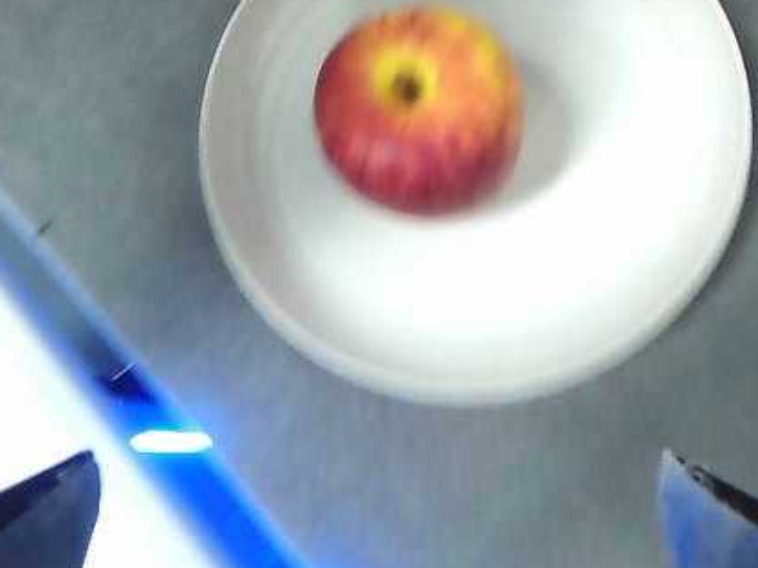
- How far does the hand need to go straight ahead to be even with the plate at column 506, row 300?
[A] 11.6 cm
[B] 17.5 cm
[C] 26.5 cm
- [B] 17.5 cm
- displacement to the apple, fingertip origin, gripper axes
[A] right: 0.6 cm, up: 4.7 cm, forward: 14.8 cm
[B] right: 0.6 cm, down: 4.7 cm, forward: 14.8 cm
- [A] right: 0.6 cm, up: 4.7 cm, forward: 14.8 cm
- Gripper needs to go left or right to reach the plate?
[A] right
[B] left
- [A] right
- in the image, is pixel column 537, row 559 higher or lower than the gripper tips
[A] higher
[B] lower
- [B] lower
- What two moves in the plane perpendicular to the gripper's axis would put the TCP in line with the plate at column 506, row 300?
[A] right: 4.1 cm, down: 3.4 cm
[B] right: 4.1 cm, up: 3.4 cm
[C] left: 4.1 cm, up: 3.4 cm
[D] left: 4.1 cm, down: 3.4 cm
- [A] right: 4.1 cm, down: 3.4 cm
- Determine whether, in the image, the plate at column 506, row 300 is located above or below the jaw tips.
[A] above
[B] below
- [A] above
